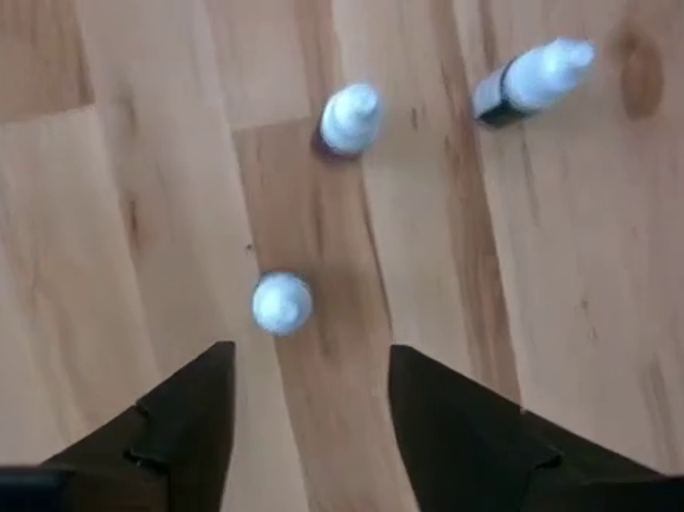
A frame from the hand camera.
When handing tools across in bottom-to-top image order, which of the tiny white-capped bottle at pixel (x=539, y=78) or the small white-capped bottle at pixel (x=280, y=299) passes over first? Format: JSON
=> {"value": "the small white-capped bottle"}
Suppose a caption reads 'the tiny white-capped bottle at pixel (x=539, y=78) appears on the right side of the small white-capped bottle at pixel (x=280, y=299)'. Is the caption correct? Format: JSON
=> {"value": "yes"}
Which side of the small white-capped bottle at pixel (x=280, y=299) is the tiny white-capped bottle at pixel (x=539, y=78) not on, right or left? Format: JSON
=> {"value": "left"}
